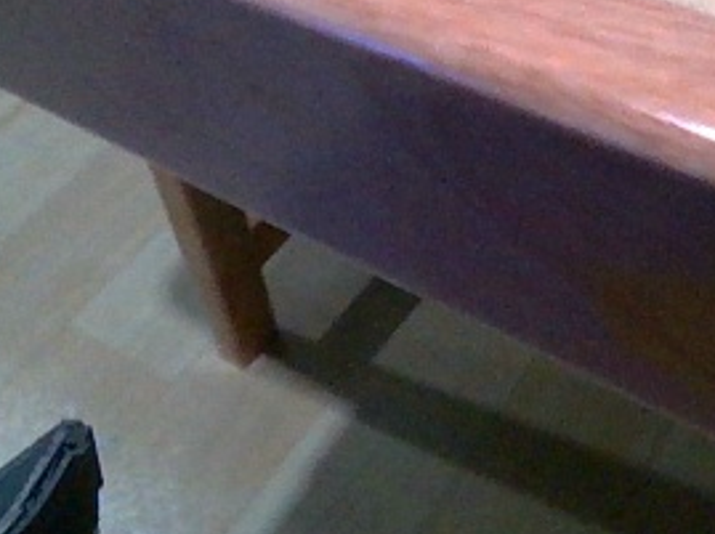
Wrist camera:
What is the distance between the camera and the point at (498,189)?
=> It's 4.5 inches away.
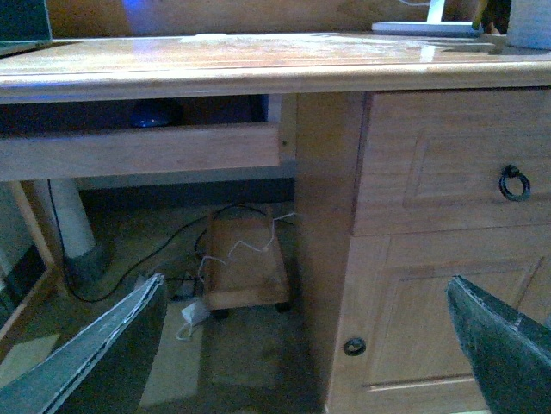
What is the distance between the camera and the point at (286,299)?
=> It's 40.5 inches away.
